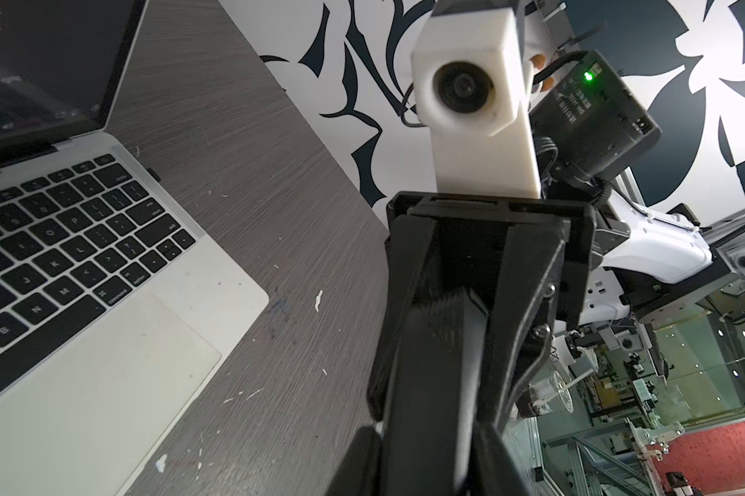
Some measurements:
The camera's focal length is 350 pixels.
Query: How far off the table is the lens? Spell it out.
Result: Thirty-three centimetres.
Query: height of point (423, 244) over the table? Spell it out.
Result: Twenty-seven centimetres.
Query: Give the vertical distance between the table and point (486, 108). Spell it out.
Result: Thirty-two centimetres.
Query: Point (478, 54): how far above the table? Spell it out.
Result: Thirty-two centimetres.
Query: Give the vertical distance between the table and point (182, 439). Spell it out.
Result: Zero centimetres.
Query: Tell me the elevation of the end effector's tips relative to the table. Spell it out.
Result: Twenty-seven centimetres.
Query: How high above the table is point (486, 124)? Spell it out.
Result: Thirty-two centimetres.
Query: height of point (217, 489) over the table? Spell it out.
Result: Zero centimetres.
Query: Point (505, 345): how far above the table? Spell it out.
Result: Twenty-nine centimetres.
